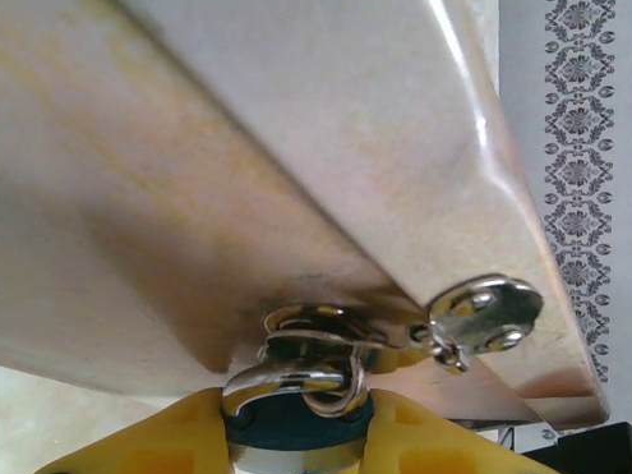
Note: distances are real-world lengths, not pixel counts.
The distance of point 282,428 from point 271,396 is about 0.2 inches.
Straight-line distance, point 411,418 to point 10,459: 5.0 inches.
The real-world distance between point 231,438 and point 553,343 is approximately 1.9 inches.
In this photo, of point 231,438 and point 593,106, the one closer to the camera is point 231,438.
